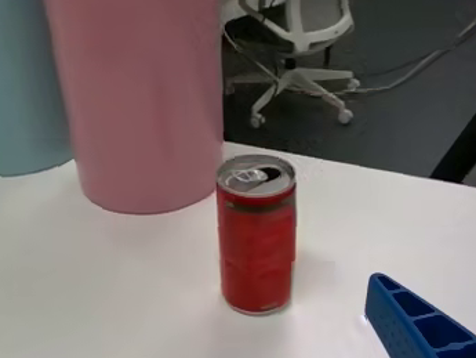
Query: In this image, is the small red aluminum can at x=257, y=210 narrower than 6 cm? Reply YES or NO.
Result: YES.
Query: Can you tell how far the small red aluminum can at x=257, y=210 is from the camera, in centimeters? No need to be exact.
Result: About 34 cm.
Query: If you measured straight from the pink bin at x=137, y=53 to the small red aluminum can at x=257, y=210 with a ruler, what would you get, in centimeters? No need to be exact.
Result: About 17 cm.
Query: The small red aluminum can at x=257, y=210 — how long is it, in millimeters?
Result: About 111 mm.
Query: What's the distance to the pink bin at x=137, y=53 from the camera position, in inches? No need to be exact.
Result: About 17 in.
